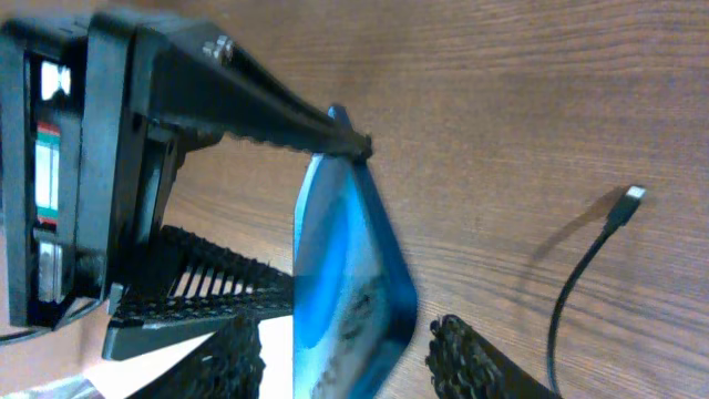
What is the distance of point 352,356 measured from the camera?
87 millimetres

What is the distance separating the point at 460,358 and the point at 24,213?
0.407 ft

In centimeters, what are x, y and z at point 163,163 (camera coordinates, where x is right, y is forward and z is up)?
(-7.9, 15.1, 1.5)

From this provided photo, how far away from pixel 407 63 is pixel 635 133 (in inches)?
6.83

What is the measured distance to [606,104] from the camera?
227 millimetres

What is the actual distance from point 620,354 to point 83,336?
86.6cm

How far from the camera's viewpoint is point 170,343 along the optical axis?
0.141m

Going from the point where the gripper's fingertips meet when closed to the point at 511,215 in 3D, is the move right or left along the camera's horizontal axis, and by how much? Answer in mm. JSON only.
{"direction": "right", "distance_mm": 115}

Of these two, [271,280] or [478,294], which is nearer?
[271,280]

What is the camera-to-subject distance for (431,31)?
0.298m

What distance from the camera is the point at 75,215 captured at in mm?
105

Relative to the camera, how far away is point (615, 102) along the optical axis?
8.82 inches

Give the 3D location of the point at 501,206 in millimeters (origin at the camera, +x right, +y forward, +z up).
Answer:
(110, 262, -6)

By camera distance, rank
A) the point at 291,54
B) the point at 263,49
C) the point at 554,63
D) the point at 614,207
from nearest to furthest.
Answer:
the point at 614,207 < the point at 554,63 < the point at 291,54 < the point at 263,49

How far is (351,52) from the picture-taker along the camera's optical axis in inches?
13.56

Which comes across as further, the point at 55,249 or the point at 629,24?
the point at 629,24

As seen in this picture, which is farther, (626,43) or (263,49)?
(263,49)

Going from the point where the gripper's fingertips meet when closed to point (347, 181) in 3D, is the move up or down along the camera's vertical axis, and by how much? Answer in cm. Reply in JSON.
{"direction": "up", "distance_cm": 4.1}

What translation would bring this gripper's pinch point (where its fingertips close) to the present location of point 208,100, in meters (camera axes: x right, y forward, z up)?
(-0.039, 0.004, 0.062)

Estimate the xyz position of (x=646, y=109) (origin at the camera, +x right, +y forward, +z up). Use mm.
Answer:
(179, 215, 54)

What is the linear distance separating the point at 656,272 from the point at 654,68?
0.122m

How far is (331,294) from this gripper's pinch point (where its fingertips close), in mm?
19

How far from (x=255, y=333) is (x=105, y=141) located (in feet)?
0.212

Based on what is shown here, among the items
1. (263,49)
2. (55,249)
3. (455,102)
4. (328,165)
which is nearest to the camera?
(55,249)

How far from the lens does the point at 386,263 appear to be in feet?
0.272

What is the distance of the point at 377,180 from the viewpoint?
323 mm

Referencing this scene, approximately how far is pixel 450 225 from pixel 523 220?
0.053m
